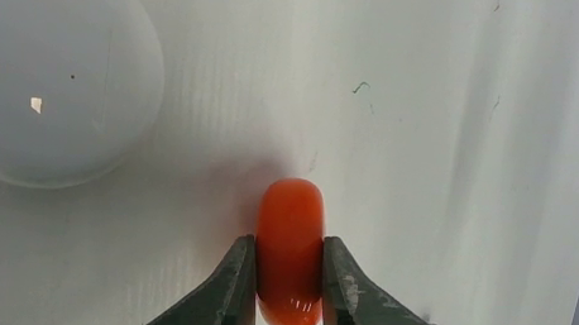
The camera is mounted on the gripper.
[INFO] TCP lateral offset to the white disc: left: 4.8 cm
